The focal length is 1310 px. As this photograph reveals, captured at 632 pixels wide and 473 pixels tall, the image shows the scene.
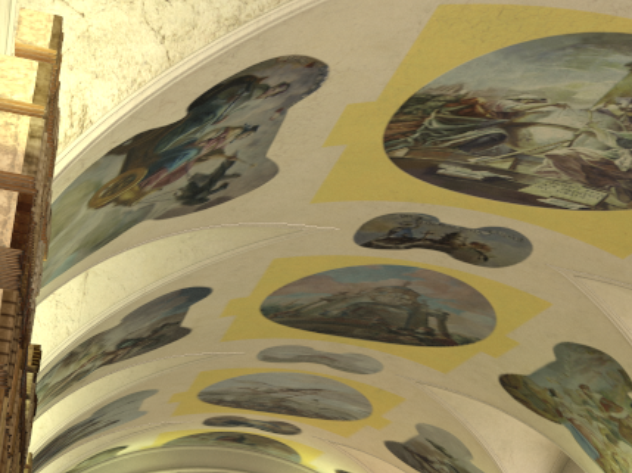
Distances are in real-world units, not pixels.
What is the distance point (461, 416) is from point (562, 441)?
299cm

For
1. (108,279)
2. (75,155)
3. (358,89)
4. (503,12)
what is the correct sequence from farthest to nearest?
(108,279) > (358,89) > (503,12) > (75,155)

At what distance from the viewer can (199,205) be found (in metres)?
15.0

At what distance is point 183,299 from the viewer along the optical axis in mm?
19524

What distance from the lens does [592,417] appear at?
72.1 feet

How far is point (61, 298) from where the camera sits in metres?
17.9

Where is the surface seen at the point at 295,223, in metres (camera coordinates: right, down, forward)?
(-0.25, -0.16, 16.98)

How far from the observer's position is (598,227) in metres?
16.4

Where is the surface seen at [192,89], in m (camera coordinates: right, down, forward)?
(-1.01, -1.21, 11.24)

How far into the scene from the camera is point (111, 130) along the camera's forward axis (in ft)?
35.6

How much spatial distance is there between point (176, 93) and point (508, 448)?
1726 cm

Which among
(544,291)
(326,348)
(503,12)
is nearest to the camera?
(503,12)

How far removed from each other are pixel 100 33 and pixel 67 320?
26.8ft

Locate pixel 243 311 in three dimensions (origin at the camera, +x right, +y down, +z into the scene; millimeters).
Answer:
(-1157, 1226, 21481)

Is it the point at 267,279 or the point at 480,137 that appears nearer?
the point at 480,137

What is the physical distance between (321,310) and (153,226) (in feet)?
24.0

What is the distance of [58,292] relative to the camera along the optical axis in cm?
1781

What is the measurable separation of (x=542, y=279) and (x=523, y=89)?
5.85 meters

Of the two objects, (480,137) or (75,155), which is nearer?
(75,155)

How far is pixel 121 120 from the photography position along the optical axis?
1083 cm

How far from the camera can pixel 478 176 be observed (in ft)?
51.2

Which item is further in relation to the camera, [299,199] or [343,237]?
[343,237]

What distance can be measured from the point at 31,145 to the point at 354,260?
1246 cm
